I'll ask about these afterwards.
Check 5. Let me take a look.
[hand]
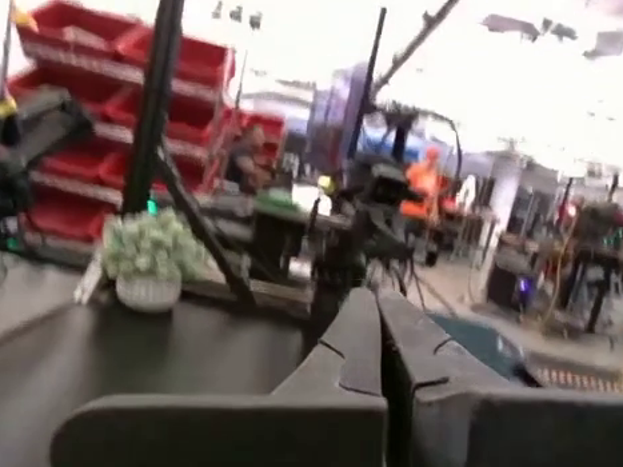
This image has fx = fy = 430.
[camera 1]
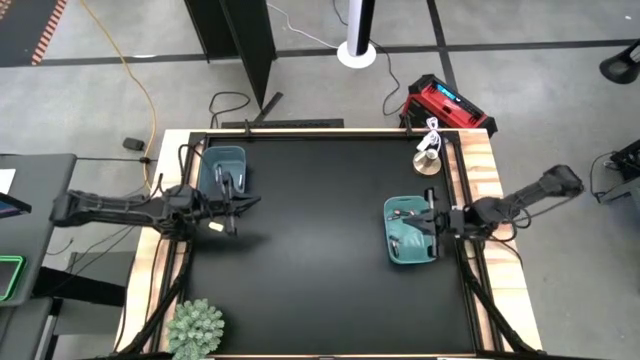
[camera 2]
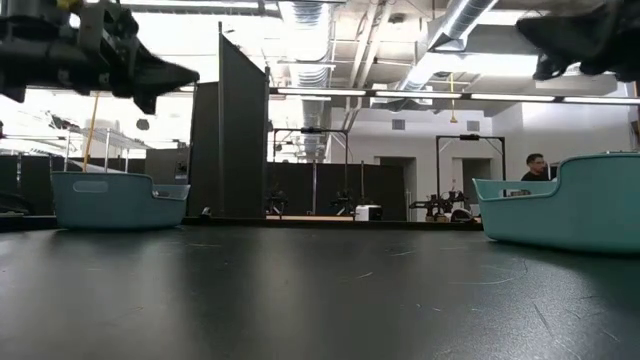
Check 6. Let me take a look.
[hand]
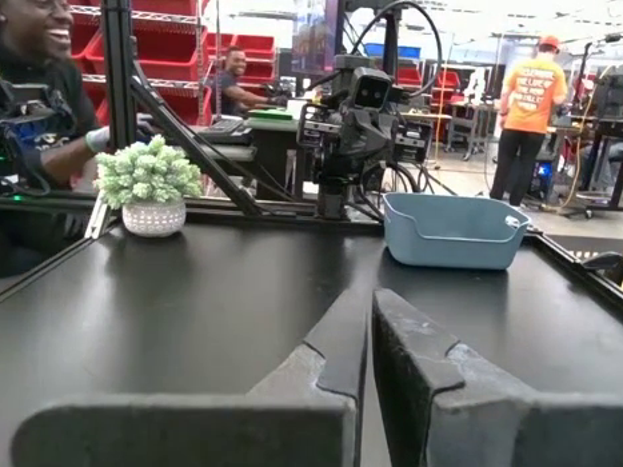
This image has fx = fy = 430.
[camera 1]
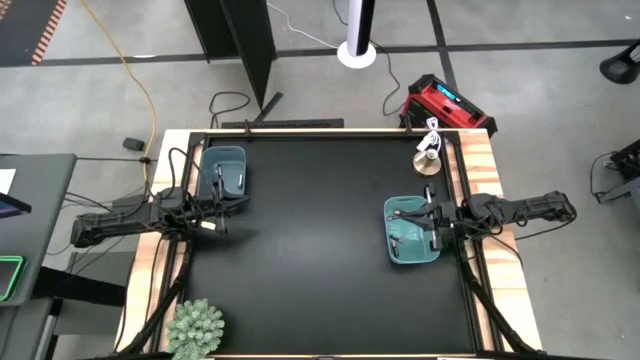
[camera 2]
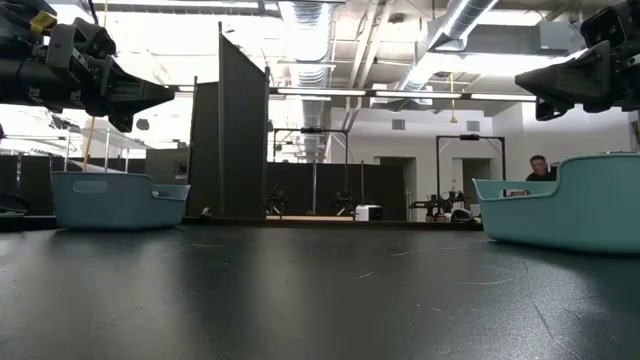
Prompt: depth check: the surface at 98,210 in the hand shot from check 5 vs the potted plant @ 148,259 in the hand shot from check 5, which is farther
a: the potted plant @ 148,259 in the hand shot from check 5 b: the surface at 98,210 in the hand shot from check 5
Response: b

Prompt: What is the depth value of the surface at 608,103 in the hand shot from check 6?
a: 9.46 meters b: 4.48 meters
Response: b

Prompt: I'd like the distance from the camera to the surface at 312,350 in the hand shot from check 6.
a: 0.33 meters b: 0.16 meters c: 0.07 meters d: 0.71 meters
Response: c

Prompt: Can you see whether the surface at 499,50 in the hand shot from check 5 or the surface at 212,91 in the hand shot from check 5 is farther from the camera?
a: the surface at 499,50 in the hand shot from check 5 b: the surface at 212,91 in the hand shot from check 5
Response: a

